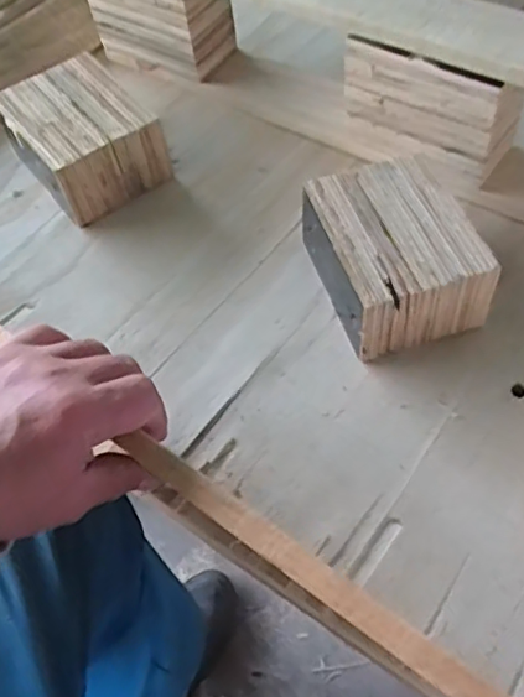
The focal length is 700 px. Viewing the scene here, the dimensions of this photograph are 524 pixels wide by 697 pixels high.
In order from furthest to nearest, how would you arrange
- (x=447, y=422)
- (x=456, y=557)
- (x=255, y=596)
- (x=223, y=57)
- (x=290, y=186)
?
(x=255, y=596), (x=223, y=57), (x=290, y=186), (x=447, y=422), (x=456, y=557)

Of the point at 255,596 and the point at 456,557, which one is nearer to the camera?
the point at 456,557

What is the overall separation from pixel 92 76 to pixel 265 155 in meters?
0.168

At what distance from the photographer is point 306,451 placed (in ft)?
1.444

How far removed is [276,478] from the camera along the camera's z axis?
1.424ft

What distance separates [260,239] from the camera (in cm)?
55.5

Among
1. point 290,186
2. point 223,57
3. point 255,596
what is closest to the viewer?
point 290,186

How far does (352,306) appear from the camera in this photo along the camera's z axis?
47.2 centimetres

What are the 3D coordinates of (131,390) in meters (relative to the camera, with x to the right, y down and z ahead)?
(-0.069, 0.022, 0.375)

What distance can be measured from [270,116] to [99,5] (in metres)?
0.225

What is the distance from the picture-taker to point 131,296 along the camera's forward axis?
0.532 m

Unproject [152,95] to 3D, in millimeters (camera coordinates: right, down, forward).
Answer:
(-114, -264, 734)

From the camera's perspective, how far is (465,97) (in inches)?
19.50

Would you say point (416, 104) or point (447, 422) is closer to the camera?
point (447, 422)

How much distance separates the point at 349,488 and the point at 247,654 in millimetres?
667

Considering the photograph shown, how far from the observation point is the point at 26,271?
1.836 feet

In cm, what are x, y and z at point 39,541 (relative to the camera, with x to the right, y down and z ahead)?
(-16.2, 14.0, 51.4)

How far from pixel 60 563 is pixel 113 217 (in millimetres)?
280

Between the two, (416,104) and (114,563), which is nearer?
(416,104)

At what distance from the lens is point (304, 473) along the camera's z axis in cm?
43.2

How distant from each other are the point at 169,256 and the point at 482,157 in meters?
0.248

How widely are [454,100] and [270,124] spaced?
0.182 meters

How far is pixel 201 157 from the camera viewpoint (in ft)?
2.069
